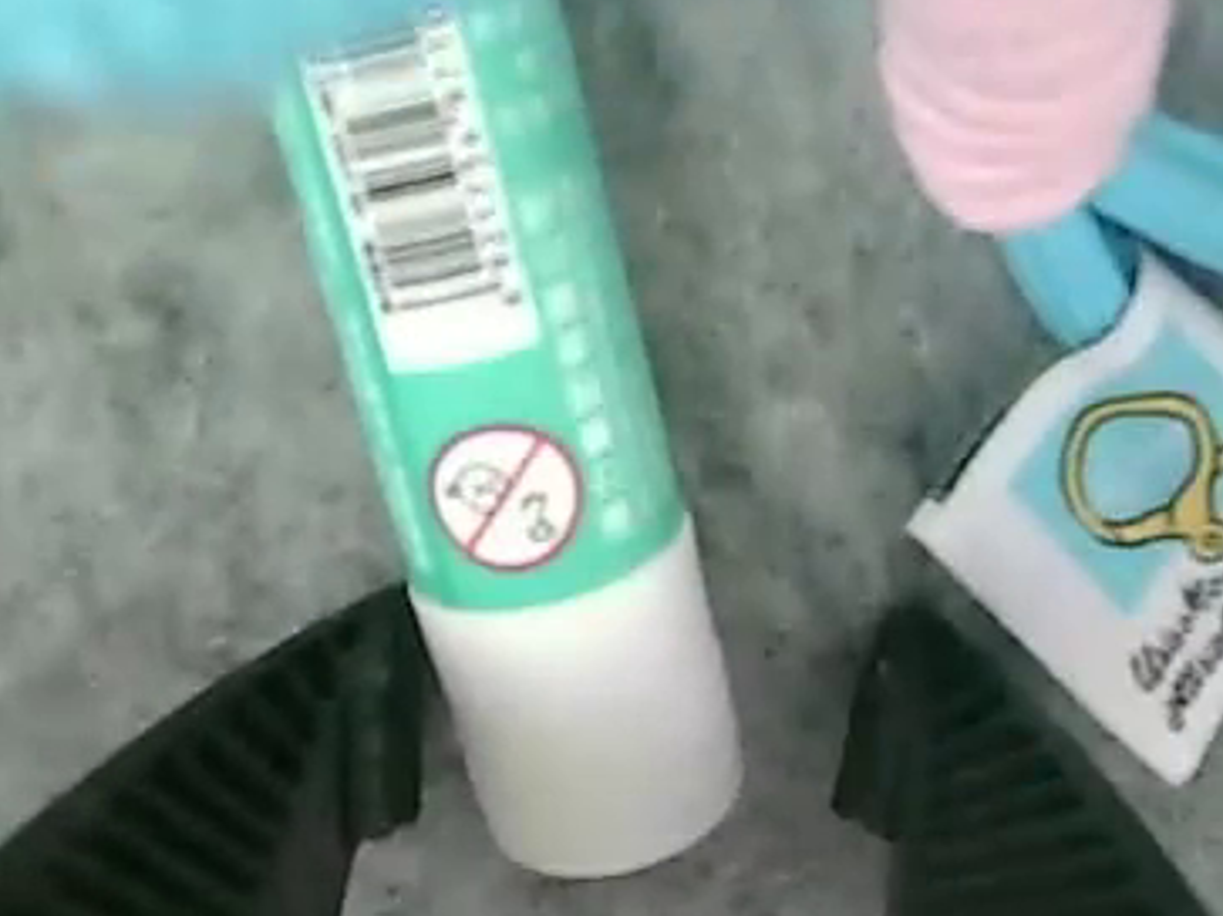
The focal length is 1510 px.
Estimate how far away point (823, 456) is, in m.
0.12
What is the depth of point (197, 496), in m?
0.11
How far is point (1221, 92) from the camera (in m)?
0.11
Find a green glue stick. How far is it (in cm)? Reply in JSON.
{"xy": [436, 139], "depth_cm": 10.0}
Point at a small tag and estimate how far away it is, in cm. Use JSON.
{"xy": [1153, 516], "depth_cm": 11.6}
